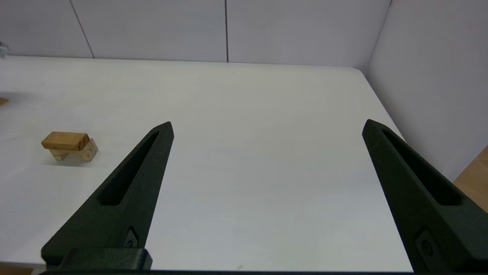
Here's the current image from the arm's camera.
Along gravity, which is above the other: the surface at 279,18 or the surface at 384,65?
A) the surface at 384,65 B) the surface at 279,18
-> B) the surface at 279,18
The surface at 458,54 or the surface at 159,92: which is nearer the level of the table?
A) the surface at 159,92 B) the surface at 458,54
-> A) the surface at 159,92
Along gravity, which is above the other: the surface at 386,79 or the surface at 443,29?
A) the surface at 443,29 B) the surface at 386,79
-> A) the surface at 443,29
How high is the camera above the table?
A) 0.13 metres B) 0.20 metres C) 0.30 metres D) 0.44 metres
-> C) 0.30 metres
